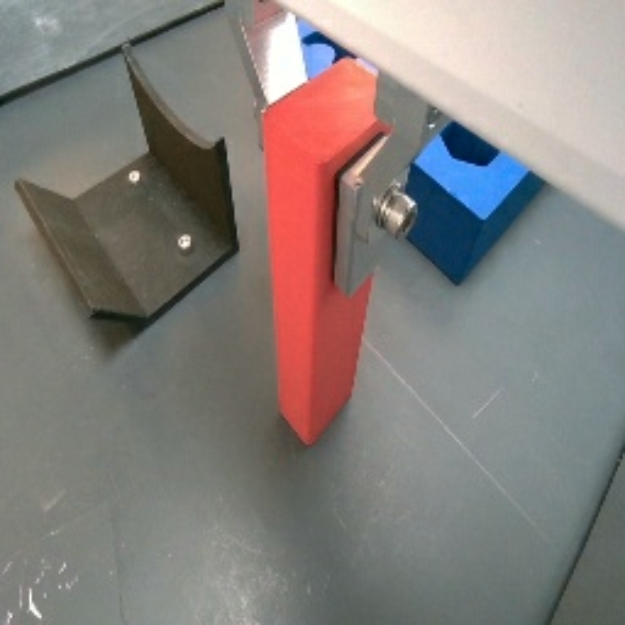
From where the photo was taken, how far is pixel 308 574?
193 millimetres

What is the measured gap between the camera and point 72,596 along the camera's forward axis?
187 mm

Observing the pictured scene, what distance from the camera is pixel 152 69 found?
1.333 feet

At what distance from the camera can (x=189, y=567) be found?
19.3cm

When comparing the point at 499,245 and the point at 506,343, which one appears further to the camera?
the point at 499,245

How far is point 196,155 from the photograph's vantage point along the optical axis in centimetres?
25.7

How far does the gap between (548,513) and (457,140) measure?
8.21 inches

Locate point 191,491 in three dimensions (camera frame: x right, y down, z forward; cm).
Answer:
(-6.3, 7.5, 21.1)

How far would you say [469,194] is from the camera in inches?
9.82

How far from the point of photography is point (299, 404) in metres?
0.210

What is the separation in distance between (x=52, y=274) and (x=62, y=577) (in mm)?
162

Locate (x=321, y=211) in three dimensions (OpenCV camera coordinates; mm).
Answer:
(5, -25, 124)

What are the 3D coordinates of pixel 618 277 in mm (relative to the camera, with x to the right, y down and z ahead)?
(238, -20, 286)

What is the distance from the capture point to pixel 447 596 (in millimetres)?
190

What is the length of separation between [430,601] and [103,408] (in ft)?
0.660

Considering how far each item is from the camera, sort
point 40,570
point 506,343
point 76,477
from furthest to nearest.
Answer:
point 506,343
point 76,477
point 40,570

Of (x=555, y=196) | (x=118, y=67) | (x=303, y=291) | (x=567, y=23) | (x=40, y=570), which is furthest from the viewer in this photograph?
(x=118, y=67)

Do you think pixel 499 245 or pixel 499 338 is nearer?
pixel 499 338

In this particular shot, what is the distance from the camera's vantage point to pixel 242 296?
0.891 feet

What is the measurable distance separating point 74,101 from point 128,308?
237mm

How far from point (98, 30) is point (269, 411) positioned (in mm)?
382

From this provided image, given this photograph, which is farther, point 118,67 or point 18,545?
point 118,67

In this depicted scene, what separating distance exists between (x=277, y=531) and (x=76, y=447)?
0.403 ft
